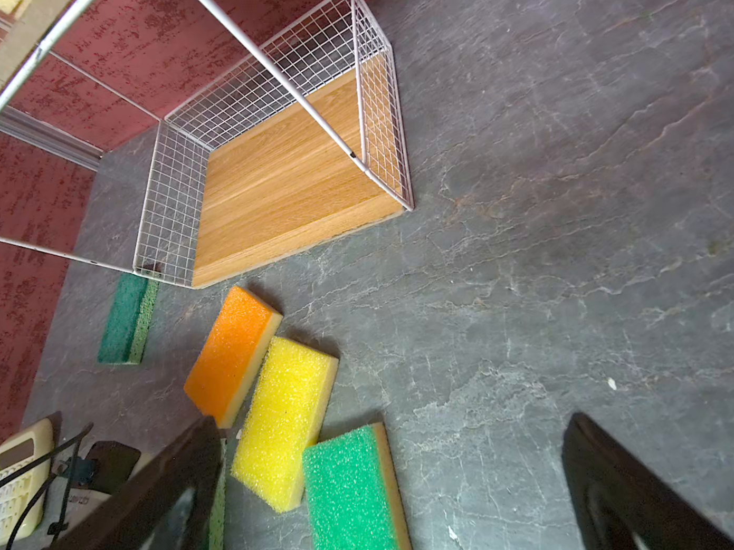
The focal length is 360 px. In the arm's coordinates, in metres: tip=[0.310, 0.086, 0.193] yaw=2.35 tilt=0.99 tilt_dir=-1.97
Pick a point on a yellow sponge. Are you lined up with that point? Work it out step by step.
Yellow sponge: pixel (298, 373)
Going straight down, the gripper lands at: (519, 415)
Offset right in the image ≈ -0.178 m
Offset up in the image ≈ 0.031 m
Image right, in the arm's axes = (cos(yaw), sin(yaw)) = (cos(2.35), sin(2.35)) = (-0.703, 0.711)
Image up, in the arm's axes = (-sin(yaw), cos(yaw)) = (-0.711, -0.703)
Move = offset right × image right + offset up × image up = -0.178 × (-0.703, 0.711) + 0.031 × (-0.711, -0.703) = (0.103, -0.148) m
Goal = tip + move = (0.310, 0.086) + (0.103, -0.148) = (0.413, -0.062) m
Length of the move = √(0.103² + (-0.148)²) = 0.180 m
Lined up (within 0.02 m)? 0.180 ≥ 0.02, so no
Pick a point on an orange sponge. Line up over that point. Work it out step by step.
Orange sponge: pixel (225, 370)
Going straight down, the gripper lands at: (519, 415)
Offset right in the image ≈ -0.277 m
Offset up in the image ≈ 0.036 m
Image right, in the arm's axes = (cos(yaw), sin(yaw)) = (cos(2.35), sin(2.35)) = (-0.703, 0.711)
Image up, in the arm's axes = (-sin(yaw), cos(yaw)) = (-0.711, -0.703)
Move = offset right × image right + offset up × image up = -0.277 × (-0.703, 0.711) + 0.036 × (-0.711, -0.703) = (0.169, -0.222) m
Goal = tip + move = (0.310, 0.086) + (0.169, -0.222) = (0.479, -0.136) m
Length of the move = √(0.169² + (-0.222)²) = 0.279 m
Lined up before moving (within 0.02 m)? 0.279 ≥ 0.02, so no
